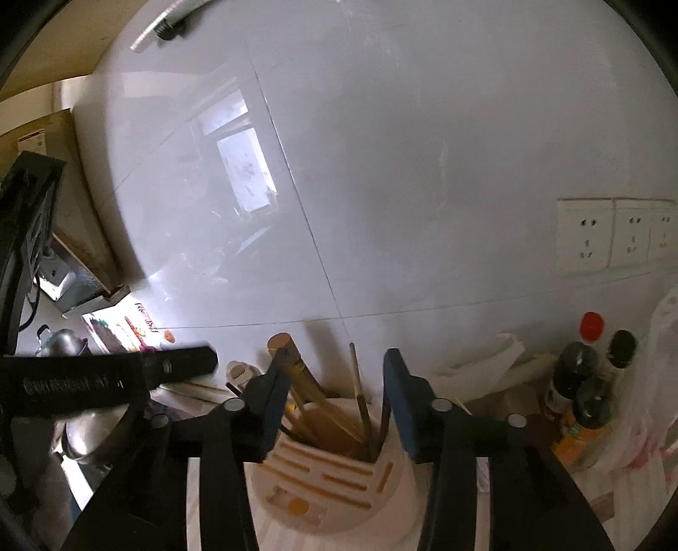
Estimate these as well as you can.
The point at (384, 181) has a depth from the camera of 9.2 inches.
Seen from the camera, of the point at (543, 351) and the point at (342, 158) the further one is the point at (543, 351).
In this image, the point at (184, 274) is behind the point at (543, 277) by roughly 4.9 inches.
The camera is separated from the point at (441, 174) by 8.5 inches.
As the crow flies, the point at (269, 218) to the point at (543, 277) is 13.0 inches.
The distance between the lens and the point at (269, 218) is 11.0 inches.
The Euclidean distance from the point at (543, 351) to the point at (384, 181) measures 12.7 inches.
